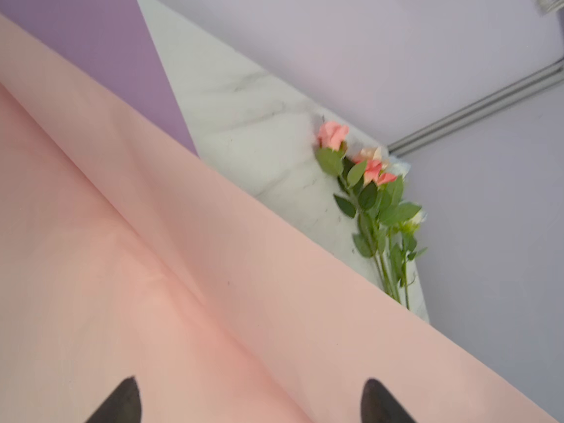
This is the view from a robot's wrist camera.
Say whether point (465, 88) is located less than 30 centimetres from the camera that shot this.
no
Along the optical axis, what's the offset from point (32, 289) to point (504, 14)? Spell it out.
thirty-three centimetres
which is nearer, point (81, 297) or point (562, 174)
point (81, 297)
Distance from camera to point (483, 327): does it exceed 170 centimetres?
no
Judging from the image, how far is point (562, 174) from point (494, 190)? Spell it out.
eleven centimetres
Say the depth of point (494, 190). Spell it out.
seventy-five centimetres
